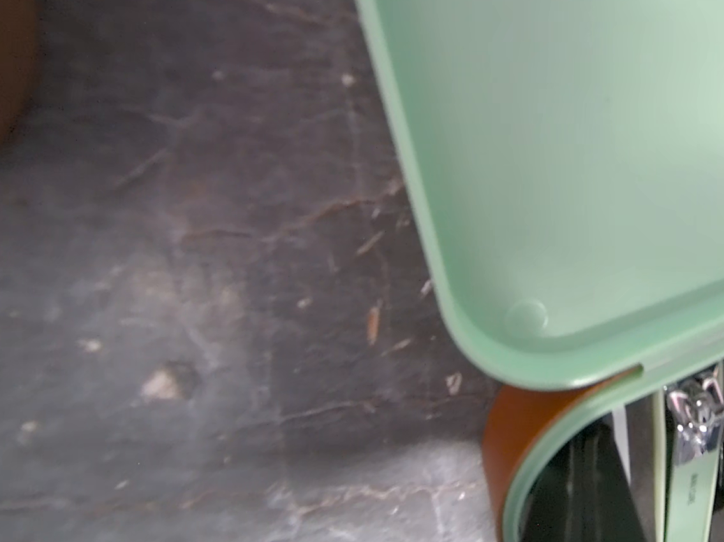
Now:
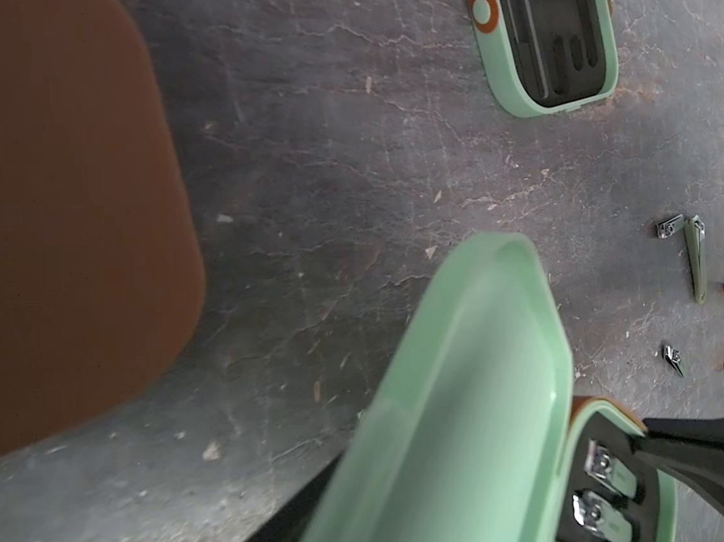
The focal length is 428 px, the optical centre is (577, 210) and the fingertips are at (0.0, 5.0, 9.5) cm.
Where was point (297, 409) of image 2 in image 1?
[331, 348]
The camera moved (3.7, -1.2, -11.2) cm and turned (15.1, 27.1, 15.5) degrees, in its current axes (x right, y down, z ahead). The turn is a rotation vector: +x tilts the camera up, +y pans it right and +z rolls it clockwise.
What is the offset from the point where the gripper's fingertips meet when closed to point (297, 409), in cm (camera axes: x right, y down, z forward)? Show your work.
In image 1: (331, 348)
Lens distortion: small
With the camera's turn undone = (331, 348) rotated by (-15.1, -27.1, -15.5) degrees = (-79, 801)
Shift in y = 801 - 409 = 392 px
Pixels from centre = 801 - 210 = 591 px
Depth = (focal length · move down - pixels from centre · move ahead) / shift = (428 · (-1.2) - 591 · (-11.2)) / 392 = (-513.6 - (-6619.2)) / 392 = 6105.6 / 392 = 15.6 cm
Right of the camera ≈ -10.2 cm
Down from the camera ≈ 6.8 cm
From the fingertips = (right, down, depth) - fingertips = (-10.2, 6.8, 15.6) - (0.0, 5.0, 9.5) = (-10.2, 1.8, 6.1) cm
Between the fingers? no
